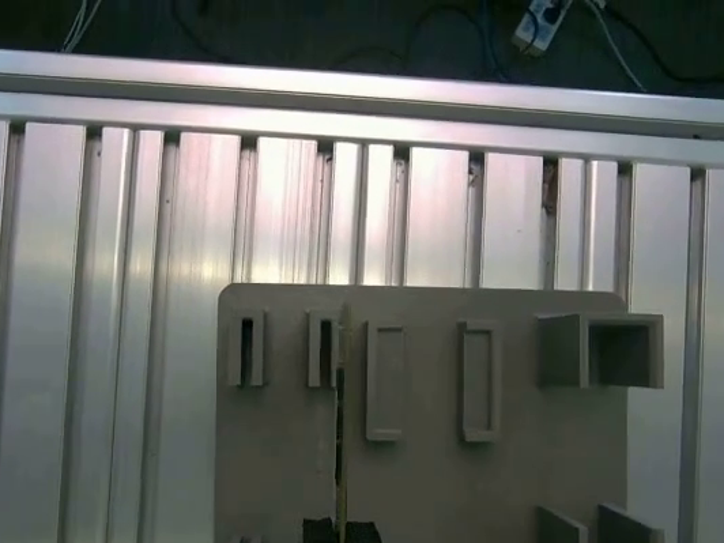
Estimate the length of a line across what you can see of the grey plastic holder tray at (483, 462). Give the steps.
Actual size: about 20.5 cm
Edge pixels: (217, 440), (625, 449)
Size in the image = sqrt((625 - 217)^2 + (449 - 440)^2) = 408 px
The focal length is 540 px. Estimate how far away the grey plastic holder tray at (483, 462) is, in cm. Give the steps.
Distance = focal length * actual size / size in the image = 540 * 20.5 / 408 = 27.1 cm
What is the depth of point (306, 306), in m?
0.27
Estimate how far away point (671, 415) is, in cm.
27.7
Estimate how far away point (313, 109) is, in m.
0.28
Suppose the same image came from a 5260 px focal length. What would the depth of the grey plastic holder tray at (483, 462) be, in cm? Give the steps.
Distance = focal length * actual size / size in the image = 5260 * 20.5 / 408 = 264.3 cm
